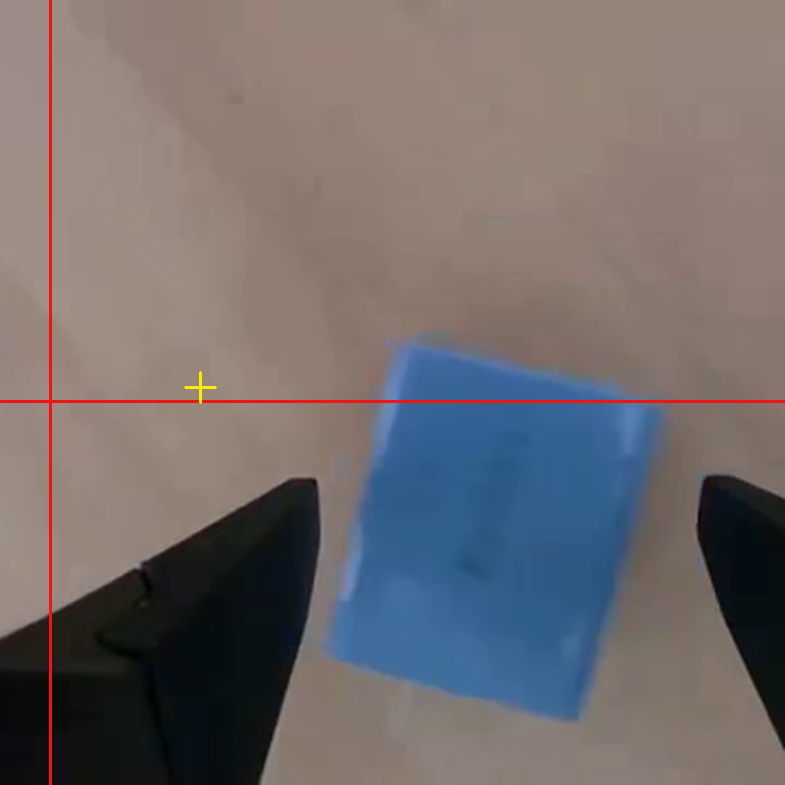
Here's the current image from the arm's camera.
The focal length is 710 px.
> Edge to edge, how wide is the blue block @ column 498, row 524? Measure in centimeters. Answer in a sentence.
The real width of the blue block @ column 498, row 524 is roughly 4 centimetres.
